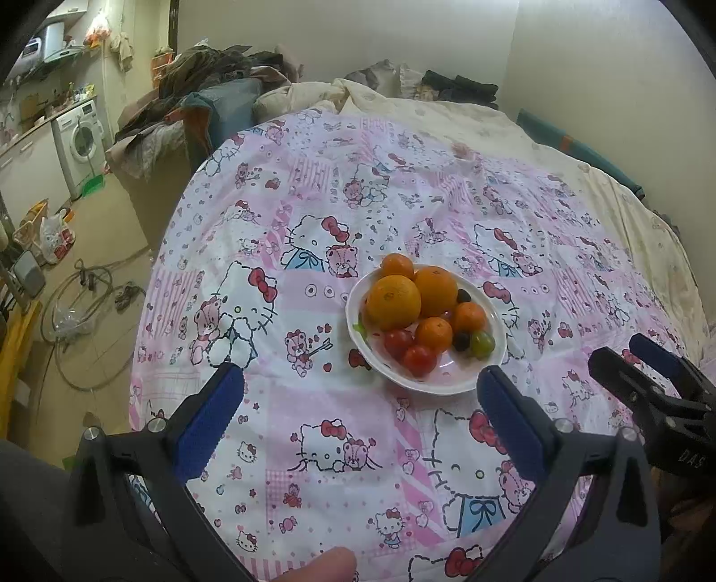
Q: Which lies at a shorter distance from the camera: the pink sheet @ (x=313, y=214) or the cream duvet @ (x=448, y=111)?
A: The pink sheet.
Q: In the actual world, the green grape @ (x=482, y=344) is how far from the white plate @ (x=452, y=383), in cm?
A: ~6.1 cm.
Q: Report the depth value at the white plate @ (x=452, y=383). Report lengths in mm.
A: ~268 mm.
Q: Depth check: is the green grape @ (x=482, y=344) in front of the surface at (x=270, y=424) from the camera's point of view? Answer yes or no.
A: No.
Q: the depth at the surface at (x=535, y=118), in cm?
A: ~109.7 cm.
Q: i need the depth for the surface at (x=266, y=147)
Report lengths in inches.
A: ~18.8 in.
